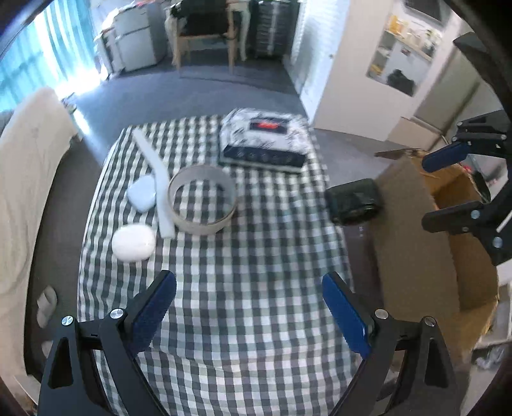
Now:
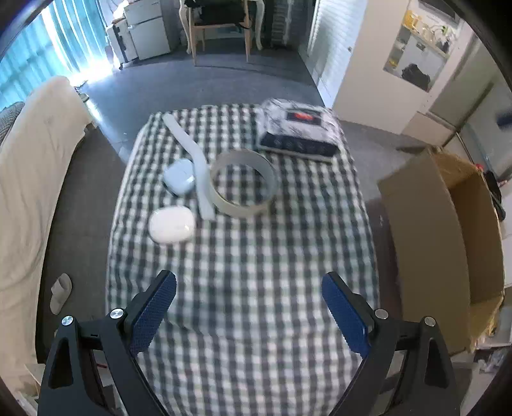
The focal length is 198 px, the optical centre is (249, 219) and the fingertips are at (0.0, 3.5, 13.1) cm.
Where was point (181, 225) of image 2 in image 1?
[142, 243]
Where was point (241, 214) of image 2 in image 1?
[200, 232]
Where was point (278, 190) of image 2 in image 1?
[241, 205]
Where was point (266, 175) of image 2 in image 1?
[228, 189]
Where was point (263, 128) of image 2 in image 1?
[226, 140]
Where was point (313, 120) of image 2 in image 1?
[278, 128]
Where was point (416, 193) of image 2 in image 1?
[395, 202]
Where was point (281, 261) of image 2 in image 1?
[243, 281]
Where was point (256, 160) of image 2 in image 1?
[216, 174]
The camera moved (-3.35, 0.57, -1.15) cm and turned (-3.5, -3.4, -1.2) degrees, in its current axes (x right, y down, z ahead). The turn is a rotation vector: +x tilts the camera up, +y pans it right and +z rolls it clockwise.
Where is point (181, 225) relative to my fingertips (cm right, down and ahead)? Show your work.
Match in image 1: (142, 243)
Lens distortion: too large to triangulate
Depth ≈ 21.9 cm
Right of the camera ≈ -7.8 cm
Down from the camera ≈ 0.8 cm
From the fingertips = (right, down, depth) - fingertips = (-7.8, 0.8, 21.9) - (0.0, 3.5, 13.1) = (-7.8, -2.7, 8.8) cm
Would closing now pinch that exact spot? no
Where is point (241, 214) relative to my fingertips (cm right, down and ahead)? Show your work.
Match in image 1: (200, 232)
Lens distortion: small
Without the rotation = (200, 232) rotated by (3.5, 3.4, 1.2) degrees = (212, 219)
Parallax in x = 212 - 241 = -29 px
Pixels from centre = 212 - 249 = -37 px
Depth = (focal length * move right - pixels from centre * move ahead) / parallax = (198 * (-3.35) - (-37) * (-1.15)) / (-29) = (-663.3 - 42.55) / (-29) = -705.85 / (-29) = 24.3 cm
Right of the camera = (x - centre x) * depth / focal length = (241 - 249) * 24.3 / 198 = -1.0 cm
Down from the camera = (y - centre y) * depth / focal length = (214 - 219) * 24.3 / 198 = -0.6 cm
From the fingertips = (right, down, depth) - fingertips = (-1.0, -0.6, 24.3) - (0.0, 3.5, 13.1) = (-1.0, -4.1, 11.2) cm
Would closing now pinch that exact spot? no
